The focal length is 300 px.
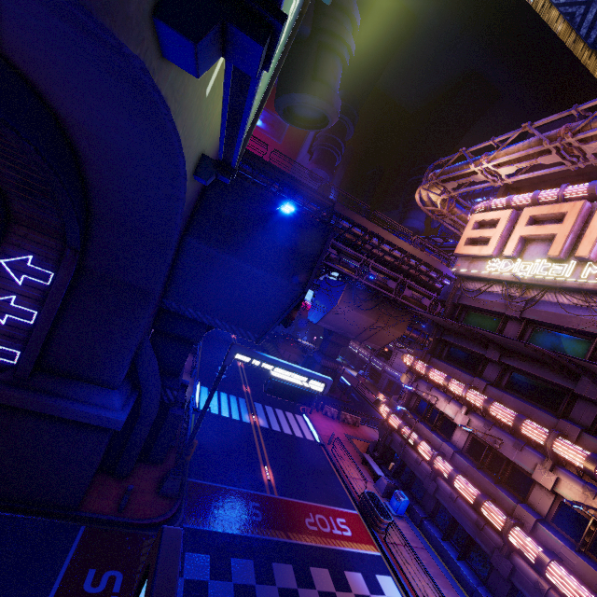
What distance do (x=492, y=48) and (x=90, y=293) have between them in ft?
271

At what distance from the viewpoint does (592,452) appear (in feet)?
41.7

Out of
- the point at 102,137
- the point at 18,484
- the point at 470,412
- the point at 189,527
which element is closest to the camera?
the point at 102,137

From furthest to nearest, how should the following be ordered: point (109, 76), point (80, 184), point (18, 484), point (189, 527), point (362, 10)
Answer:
point (362, 10)
point (189, 527)
point (18, 484)
point (80, 184)
point (109, 76)

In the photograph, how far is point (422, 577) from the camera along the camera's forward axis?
15008mm

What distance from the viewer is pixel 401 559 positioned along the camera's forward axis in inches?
595

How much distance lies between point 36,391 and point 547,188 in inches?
1335

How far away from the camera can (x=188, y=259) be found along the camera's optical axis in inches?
445

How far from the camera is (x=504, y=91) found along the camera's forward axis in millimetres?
64875

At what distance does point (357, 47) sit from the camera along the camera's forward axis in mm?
61250

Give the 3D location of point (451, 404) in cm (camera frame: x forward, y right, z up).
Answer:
(2016, 1036, -715)

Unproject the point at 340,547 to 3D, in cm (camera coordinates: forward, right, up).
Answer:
(1486, 207, -1238)

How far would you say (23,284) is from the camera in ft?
31.5

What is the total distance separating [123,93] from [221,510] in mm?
16089

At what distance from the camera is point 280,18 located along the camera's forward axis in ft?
7.72

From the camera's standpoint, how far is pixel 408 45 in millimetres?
64125

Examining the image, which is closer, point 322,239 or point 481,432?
point 322,239

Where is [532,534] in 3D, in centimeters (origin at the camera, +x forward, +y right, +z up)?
(1396, 1093, -1102)

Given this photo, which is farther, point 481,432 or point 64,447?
point 481,432

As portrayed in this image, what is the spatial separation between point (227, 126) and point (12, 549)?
13589 millimetres

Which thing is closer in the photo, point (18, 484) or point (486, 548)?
point (18, 484)

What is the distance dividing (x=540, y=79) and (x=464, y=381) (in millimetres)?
76751

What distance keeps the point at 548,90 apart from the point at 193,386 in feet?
291
